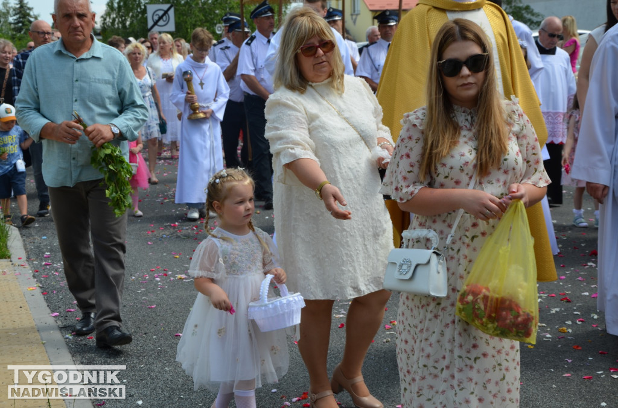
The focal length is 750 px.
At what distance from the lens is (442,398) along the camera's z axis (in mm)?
3055

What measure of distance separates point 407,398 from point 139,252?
503 cm

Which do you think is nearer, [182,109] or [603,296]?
[603,296]

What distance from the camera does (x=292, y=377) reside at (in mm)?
4430

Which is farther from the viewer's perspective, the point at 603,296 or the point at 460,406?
the point at 603,296

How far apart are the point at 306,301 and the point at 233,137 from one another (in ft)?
25.2

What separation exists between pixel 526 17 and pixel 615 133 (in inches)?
1242

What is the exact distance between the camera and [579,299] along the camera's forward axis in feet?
19.4

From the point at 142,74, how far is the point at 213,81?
2.54 meters

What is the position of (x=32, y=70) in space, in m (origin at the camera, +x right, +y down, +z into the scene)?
(-1.79, -0.86, 4.82)

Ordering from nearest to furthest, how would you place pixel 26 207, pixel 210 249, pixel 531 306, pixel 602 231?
pixel 531 306 < pixel 210 249 < pixel 602 231 < pixel 26 207

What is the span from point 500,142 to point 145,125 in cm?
950

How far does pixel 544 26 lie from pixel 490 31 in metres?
5.72

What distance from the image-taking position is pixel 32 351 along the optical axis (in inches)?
186

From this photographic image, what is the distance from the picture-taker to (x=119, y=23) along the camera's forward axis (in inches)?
1521

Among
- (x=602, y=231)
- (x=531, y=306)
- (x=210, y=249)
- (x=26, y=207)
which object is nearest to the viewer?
(x=531, y=306)

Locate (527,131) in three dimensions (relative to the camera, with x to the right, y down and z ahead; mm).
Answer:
(913, -306, 3119)

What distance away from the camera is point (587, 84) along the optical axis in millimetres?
5281

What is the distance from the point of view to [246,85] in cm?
945

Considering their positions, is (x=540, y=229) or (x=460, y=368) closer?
(x=460, y=368)

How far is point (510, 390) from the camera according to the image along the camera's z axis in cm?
302

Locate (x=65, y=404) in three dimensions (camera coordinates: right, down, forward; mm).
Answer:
(-1292, 1066, 3955)

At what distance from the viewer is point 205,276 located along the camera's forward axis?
3566mm
